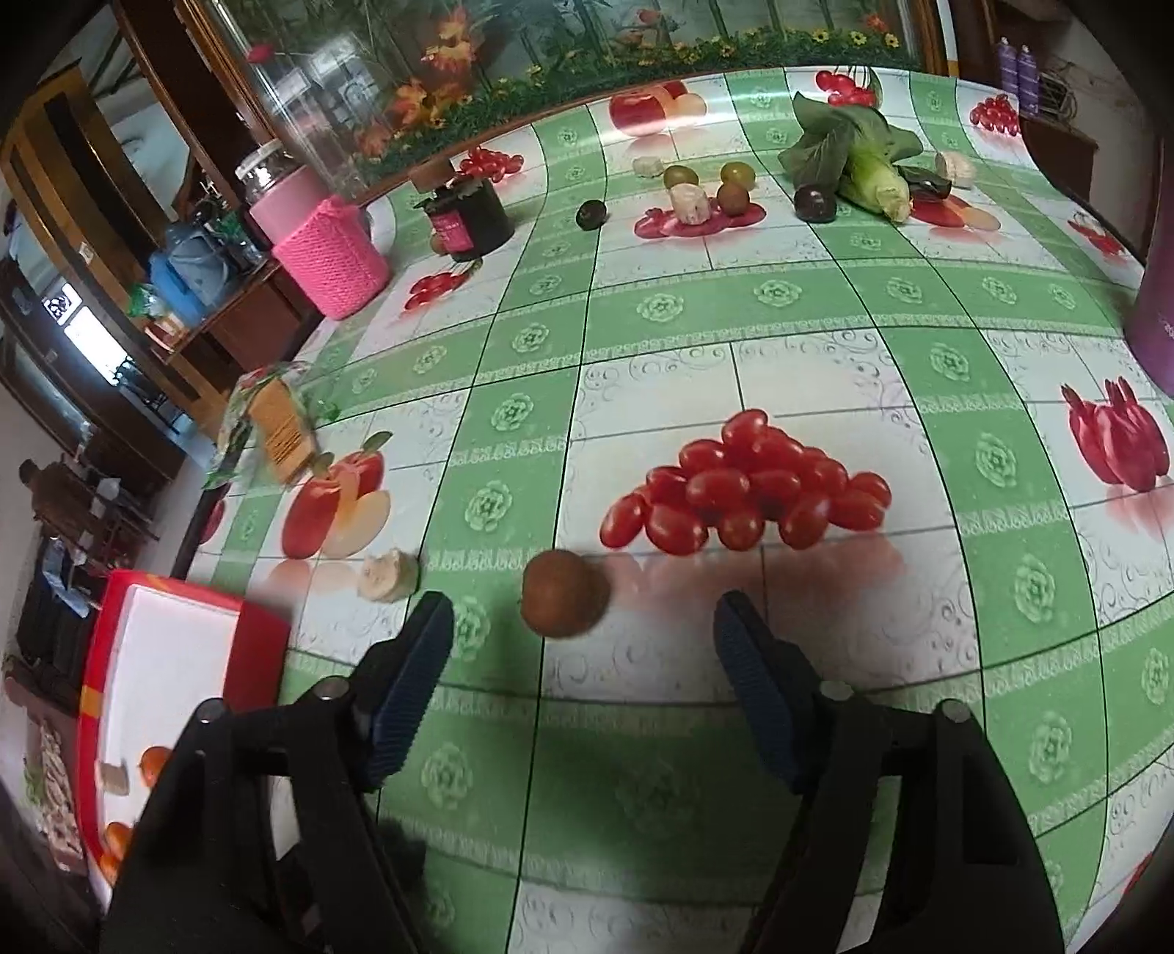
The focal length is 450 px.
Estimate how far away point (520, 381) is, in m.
0.208
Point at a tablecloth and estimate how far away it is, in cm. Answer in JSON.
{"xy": [808, 322], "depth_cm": 17.0}
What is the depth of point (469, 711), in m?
0.129
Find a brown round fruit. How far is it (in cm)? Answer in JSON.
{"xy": [563, 594], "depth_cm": 12.0}
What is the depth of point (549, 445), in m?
0.178
